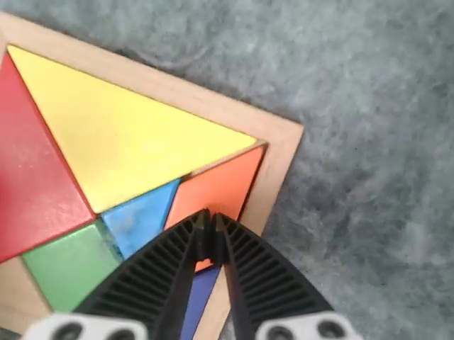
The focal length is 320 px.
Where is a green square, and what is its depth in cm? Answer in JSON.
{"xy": [67, 266], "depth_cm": 12.8}
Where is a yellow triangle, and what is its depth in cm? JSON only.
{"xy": [135, 134], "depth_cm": 11.9}
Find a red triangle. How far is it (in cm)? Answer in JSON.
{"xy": [36, 192], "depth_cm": 12.3}
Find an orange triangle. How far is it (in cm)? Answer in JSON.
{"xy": [219, 185], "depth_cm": 12.2}
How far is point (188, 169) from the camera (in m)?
0.12
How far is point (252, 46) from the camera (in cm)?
12.3
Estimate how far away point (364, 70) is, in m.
0.12
